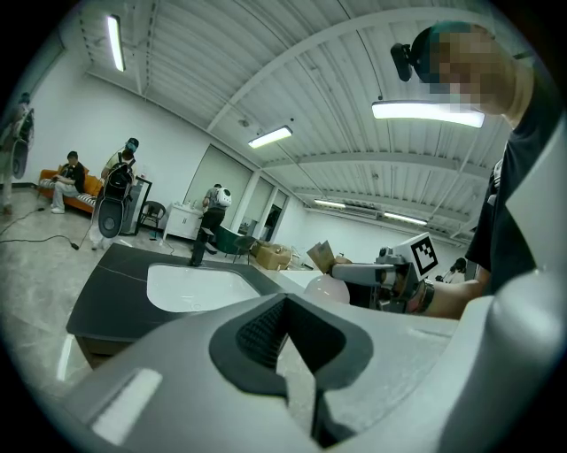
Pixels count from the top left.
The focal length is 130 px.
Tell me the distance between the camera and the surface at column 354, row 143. About 1.9 m.
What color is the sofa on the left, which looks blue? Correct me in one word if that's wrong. Orange
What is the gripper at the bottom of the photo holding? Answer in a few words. Nothing, it is empty
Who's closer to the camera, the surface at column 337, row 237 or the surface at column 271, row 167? The surface at column 271, row 167.
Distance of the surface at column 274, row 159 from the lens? About 3.5 m.
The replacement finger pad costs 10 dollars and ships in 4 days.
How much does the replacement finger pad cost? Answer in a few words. 10 dollars
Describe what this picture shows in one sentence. A fisheye view over a gripper shows a large bright room with a dark-edged table, a person with a head-mounted camera on the right, and several other people in the background.
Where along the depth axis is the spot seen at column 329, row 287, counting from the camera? About 0.2 m.
